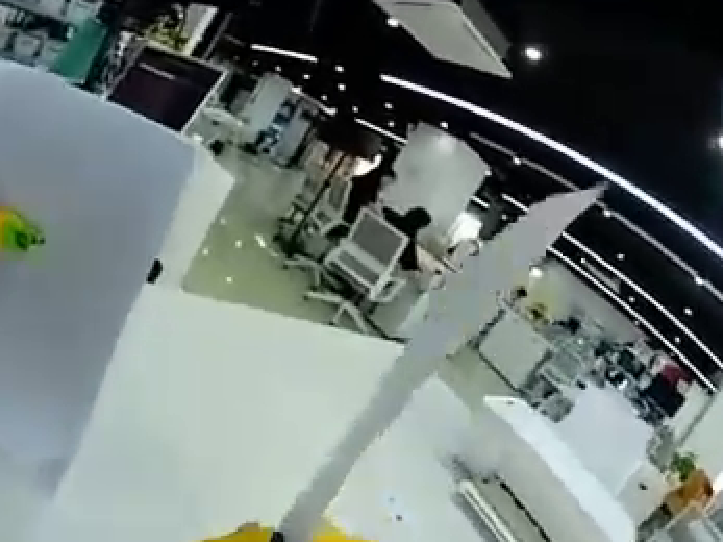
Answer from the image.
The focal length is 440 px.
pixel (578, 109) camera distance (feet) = 11.2
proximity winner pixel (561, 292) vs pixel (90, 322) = pixel (90, 322)
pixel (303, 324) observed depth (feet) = 3.1
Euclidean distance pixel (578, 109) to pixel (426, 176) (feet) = 9.6
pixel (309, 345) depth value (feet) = 2.8
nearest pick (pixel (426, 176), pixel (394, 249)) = pixel (394, 249)
